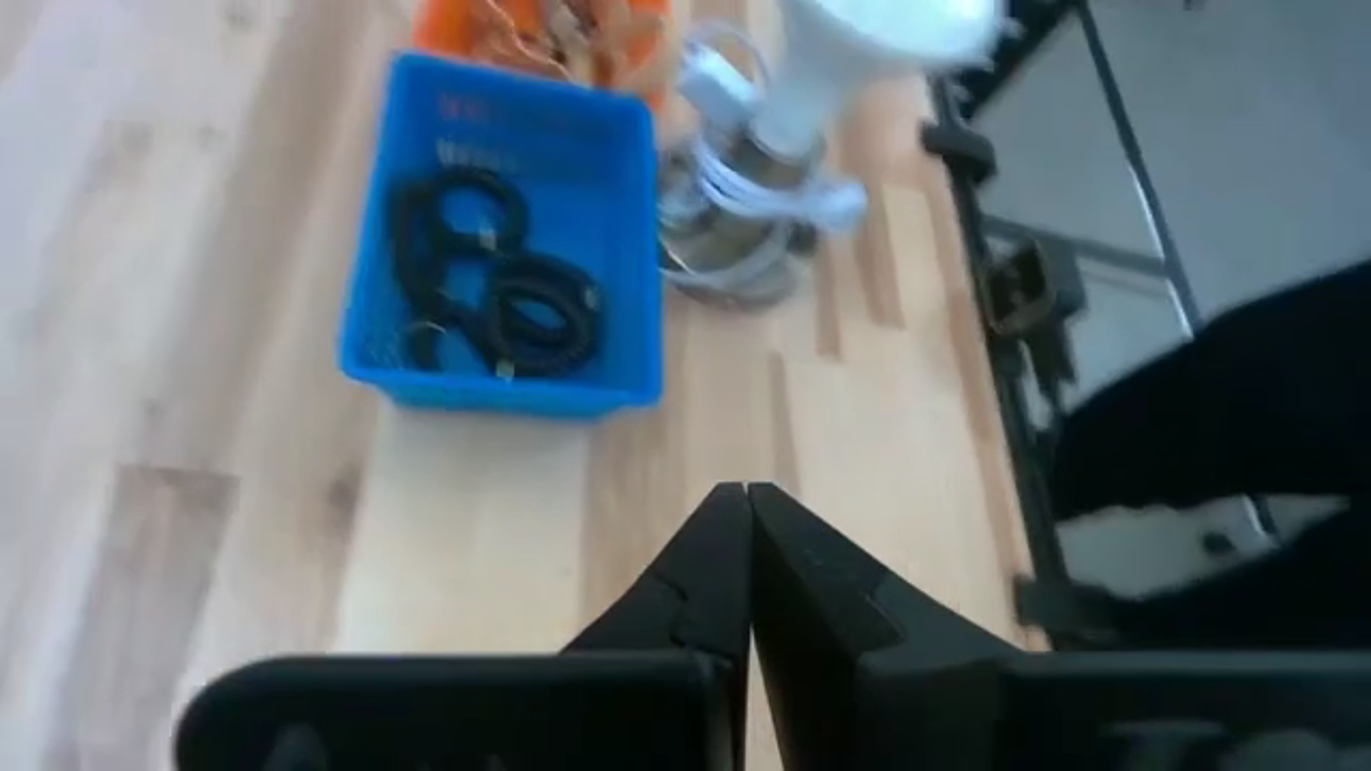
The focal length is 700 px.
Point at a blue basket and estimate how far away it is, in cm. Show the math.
Pixel: (515, 386)
Opposite edges: (362, 220), (661, 276)
Size in pixels = sqrt((661 - 362)^2 + (276 - 220)^2) = 304 px
Physical size ≈ 11.5 cm
Distance = focal length * physical size / size in pixels = 700 * 11.5 / 304 = 26.5 cm
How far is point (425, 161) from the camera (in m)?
0.326
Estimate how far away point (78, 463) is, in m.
0.246
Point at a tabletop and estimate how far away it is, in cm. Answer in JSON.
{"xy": [193, 322], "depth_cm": 27.8}
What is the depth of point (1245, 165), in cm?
236.9
